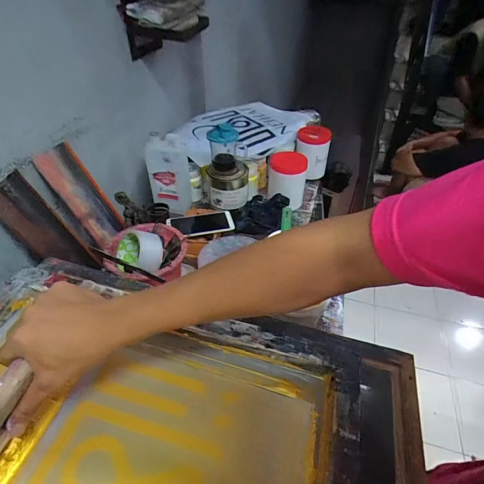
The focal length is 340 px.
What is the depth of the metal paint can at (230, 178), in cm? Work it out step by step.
Endpoints: (227, 153), (227, 210)
True size ~ 14.9 cm
Size in pixels = 210 - 153 = 57 px
Depth = focal length * true size / size in pixels = 340 * 14.9 / 57 = 88.9 cm
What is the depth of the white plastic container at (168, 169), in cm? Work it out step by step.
Endpoints: (167, 134), (176, 215)
True size ~ 22.0 cm
Size in pixels = sqrt((176 - 167)**2 + (215 - 134)**2) = 81 px
Depth = focal length * true size / size in pixels = 340 * 22.0 / 81 = 92.3 cm
